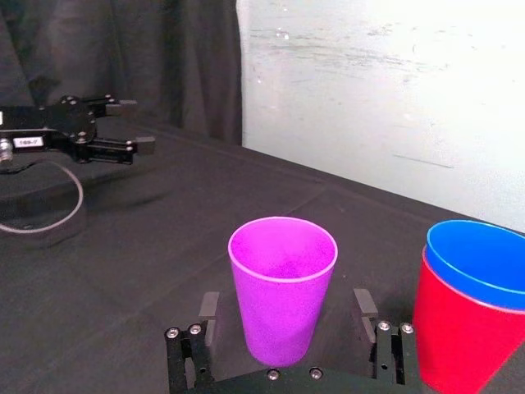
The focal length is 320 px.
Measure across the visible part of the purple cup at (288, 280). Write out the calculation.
True size ≈ 9.4 cm
Opposite edges: (276, 217), (303, 355)
Apparent size = √((303 − 276)² + (355 − 217)²) = 141 px
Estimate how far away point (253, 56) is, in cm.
86.3
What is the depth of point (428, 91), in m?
0.63
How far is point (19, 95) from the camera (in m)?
0.62
